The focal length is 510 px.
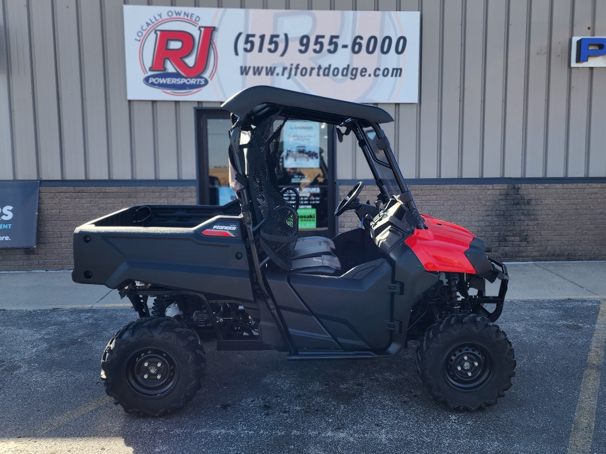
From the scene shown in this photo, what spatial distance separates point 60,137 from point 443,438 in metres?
7.31

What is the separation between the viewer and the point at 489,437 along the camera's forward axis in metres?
3.24

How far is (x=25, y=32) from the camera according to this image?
7.95 metres

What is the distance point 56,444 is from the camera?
327 centimetres

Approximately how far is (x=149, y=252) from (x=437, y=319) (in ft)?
7.22

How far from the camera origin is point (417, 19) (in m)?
8.03

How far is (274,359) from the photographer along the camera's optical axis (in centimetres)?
462

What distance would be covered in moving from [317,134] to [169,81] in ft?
8.10

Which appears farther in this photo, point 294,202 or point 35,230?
point 35,230

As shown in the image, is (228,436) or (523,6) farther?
(523,6)

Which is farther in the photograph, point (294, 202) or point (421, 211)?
point (421, 211)

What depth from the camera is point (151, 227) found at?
390 centimetres

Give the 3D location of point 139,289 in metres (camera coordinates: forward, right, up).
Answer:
(3.74, -1.19, -0.46)

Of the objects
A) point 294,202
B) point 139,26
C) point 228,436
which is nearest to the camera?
point 228,436

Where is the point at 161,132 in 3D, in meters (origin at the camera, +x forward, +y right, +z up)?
(8.16, -2.24, 1.50)

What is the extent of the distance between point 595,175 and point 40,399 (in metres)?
8.58

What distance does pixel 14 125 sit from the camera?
8.06 metres

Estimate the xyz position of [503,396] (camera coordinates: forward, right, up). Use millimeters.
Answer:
(3531, 1421, -1202)

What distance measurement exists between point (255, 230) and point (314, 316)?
0.76 m

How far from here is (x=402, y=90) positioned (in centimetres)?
817

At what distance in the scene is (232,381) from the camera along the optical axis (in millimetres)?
4130

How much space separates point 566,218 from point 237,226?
22.7ft

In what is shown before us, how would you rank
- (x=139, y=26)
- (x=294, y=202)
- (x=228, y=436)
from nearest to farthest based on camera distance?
1. (x=228, y=436)
2. (x=294, y=202)
3. (x=139, y=26)
